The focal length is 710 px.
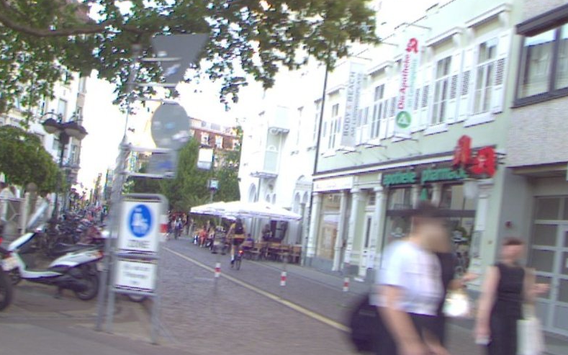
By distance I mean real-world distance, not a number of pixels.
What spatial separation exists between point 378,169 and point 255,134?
52.8 feet

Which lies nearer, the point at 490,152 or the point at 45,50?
the point at 490,152

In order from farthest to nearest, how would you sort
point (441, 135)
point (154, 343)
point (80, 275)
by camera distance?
point (441, 135) → point (80, 275) → point (154, 343)

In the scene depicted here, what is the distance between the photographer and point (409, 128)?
23.0 metres

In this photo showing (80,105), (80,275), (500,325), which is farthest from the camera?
(80,105)

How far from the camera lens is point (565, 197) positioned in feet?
53.7

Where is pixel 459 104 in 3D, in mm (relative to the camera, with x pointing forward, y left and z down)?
(20824, -4989, -1983)

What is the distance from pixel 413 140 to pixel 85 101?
56814 mm

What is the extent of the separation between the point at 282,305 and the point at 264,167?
2377 centimetres

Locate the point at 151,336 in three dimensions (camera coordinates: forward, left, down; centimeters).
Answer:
(851, 163, 187)

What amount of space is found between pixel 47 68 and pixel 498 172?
1252 cm

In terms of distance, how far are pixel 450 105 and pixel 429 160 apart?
164 centimetres

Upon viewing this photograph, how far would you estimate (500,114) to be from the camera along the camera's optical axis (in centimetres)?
1875

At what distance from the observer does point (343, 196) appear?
28.8 m

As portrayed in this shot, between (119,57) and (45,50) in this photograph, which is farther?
(45,50)

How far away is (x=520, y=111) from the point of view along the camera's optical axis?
17027mm

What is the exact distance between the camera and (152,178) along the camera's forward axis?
7722cm

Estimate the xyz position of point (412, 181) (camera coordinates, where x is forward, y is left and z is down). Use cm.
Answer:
(2249, -400, 17)

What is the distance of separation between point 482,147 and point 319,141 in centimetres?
1380

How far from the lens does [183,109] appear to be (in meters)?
8.45

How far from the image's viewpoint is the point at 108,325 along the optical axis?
8.93 metres

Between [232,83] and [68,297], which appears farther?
[232,83]

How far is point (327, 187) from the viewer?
3052cm
